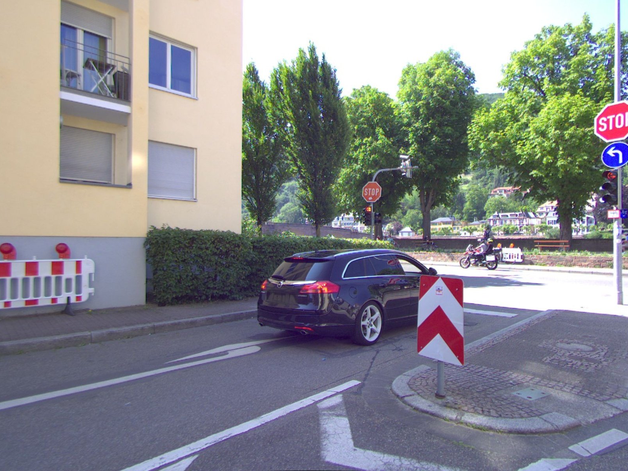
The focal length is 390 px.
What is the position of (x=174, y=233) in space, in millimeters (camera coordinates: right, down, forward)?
(-3089, -42, 8554)

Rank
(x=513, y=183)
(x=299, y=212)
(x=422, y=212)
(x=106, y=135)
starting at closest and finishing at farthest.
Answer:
(x=106, y=135) < (x=299, y=212) < (x=513, y=183) < (x=422, y=212)

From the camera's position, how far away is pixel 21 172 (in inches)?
289

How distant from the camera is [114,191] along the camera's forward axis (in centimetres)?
840

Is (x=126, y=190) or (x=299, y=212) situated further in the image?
(x=299, y=212)

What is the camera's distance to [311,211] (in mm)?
18671

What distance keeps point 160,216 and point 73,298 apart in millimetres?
3272

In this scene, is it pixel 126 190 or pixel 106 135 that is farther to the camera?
pixel 106 135

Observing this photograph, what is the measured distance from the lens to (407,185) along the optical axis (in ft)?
127

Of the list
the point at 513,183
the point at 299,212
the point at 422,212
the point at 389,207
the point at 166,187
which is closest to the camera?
the point at 166,187

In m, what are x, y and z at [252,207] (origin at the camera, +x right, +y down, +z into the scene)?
(-3.54, -1.54, 22.24)

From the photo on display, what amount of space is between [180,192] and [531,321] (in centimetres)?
900

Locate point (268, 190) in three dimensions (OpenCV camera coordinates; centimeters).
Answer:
(-272, -253, 2285)

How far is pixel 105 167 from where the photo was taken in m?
9.54

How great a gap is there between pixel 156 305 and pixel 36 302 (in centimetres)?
209

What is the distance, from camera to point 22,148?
7.34 m

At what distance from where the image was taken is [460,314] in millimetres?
8256

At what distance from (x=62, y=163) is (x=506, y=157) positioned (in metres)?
27.2

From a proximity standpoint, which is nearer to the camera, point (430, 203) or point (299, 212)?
point (299, 212)

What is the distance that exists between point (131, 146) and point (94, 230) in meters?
1.96

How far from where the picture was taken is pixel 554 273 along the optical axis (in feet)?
56.5

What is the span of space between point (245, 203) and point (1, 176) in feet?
49.3

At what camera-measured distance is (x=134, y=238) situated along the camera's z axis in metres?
8.69
